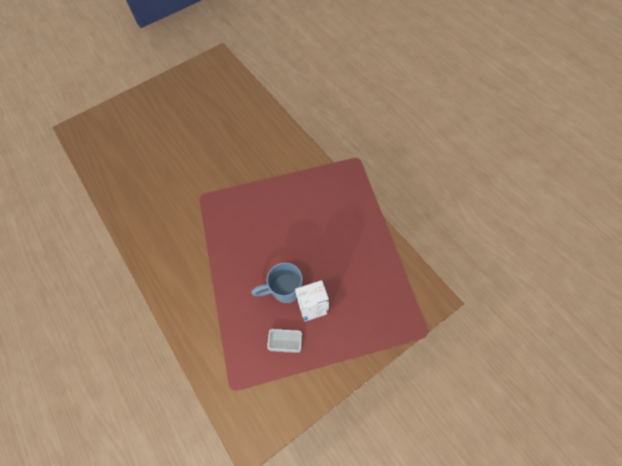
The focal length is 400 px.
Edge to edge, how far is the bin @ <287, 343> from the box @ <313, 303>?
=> 2.5 cm
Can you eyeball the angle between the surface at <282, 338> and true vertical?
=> 89°
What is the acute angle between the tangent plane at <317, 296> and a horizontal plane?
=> 1°
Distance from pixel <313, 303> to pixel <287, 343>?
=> 13.1 cm
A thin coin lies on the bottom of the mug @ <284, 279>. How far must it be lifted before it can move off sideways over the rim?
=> 5.7 cm
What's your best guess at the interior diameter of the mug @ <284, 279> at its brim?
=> 7.2 cm
